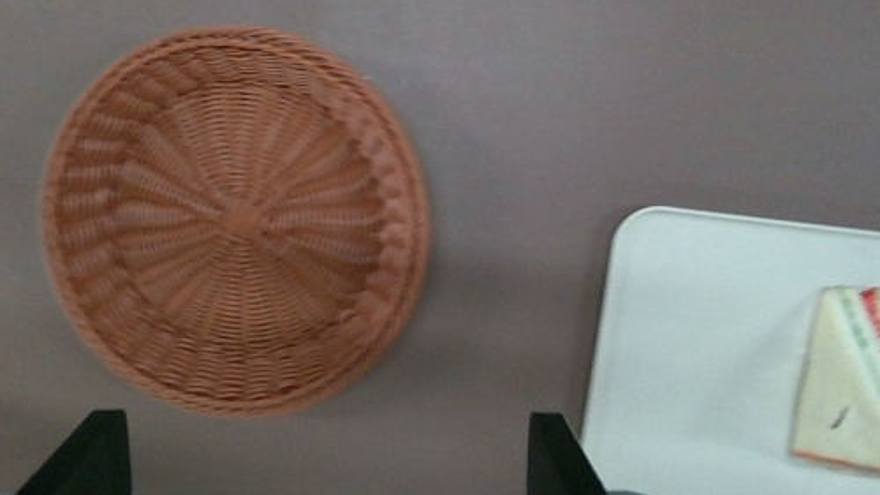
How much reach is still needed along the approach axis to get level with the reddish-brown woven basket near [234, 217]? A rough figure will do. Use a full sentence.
Measured along the approach axis, the fingertips are short of the reddish-brown woven basket near [234, 217] by 38cm.
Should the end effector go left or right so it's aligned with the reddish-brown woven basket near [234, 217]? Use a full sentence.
Relative to my fingers, the reddish-brown woven basket near [234, 217] is on my left.
